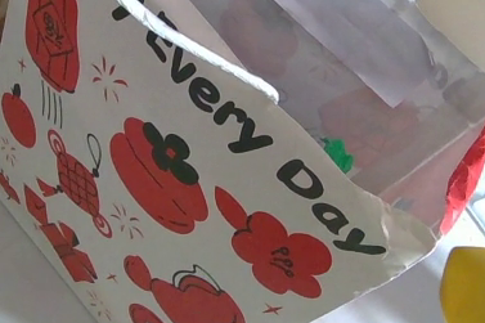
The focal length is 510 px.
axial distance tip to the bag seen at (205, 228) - 97 mm
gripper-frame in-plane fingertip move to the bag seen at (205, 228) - left by 1 mm and down by 74 mm
